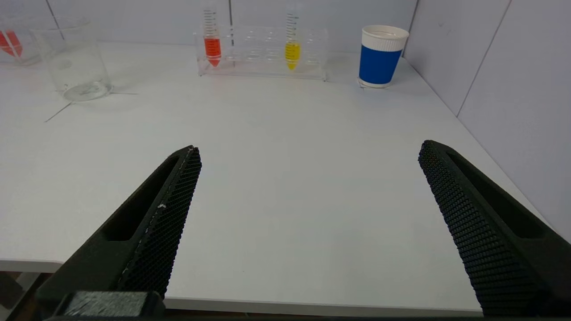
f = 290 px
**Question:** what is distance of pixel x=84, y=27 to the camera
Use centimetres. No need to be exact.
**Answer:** 40

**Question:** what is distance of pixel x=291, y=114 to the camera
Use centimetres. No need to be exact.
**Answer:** 43

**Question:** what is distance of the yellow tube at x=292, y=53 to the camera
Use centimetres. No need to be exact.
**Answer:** 52

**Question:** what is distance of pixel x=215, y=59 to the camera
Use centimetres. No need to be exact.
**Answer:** 53

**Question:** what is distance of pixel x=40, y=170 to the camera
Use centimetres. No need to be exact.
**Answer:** 31

